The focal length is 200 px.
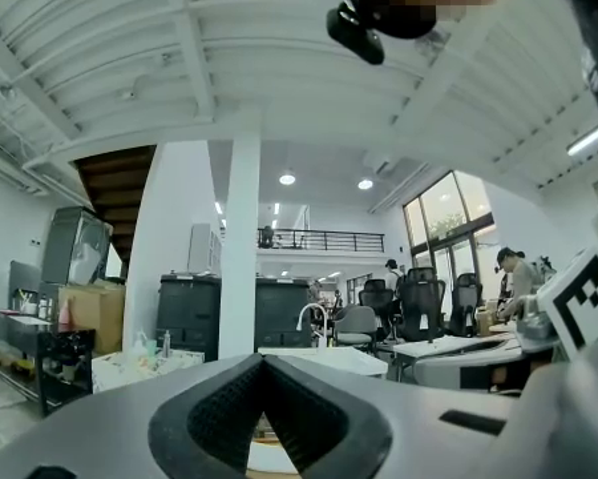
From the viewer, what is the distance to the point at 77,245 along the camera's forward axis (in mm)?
1243

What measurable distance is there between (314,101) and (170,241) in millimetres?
1986

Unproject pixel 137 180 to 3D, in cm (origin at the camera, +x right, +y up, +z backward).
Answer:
(-194.2, 79.1, -194.7)

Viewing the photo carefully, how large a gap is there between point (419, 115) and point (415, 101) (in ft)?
0.460

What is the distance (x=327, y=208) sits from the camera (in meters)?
7.374

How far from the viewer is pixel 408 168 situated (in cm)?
557.4

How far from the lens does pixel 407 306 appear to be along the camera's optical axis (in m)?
2.108

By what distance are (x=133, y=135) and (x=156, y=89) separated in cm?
49.1

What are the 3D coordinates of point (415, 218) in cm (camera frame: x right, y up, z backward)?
(402.8, 75.1, -672.0)

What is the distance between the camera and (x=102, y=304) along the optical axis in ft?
3.099

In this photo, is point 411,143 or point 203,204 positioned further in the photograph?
point 203,204

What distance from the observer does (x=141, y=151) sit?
1.776m

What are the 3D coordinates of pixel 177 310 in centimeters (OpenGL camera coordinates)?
(-92.3, -54.5, -129.2)

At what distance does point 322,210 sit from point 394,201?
253.8 centimetres

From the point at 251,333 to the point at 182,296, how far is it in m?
0.679

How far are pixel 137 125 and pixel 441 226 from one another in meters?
7.133

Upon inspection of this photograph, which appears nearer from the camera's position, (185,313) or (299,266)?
(185,313)

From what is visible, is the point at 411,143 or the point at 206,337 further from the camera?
the point at 411,143

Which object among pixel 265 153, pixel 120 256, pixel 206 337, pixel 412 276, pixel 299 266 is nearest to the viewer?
pixel 206 337

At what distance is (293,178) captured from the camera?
590.7 centimetres

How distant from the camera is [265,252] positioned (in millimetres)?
6544

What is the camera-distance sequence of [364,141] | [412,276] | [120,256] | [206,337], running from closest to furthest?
[206,337] → [364,141] → [412,276] → [120,256]

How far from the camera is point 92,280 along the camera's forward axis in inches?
54.81
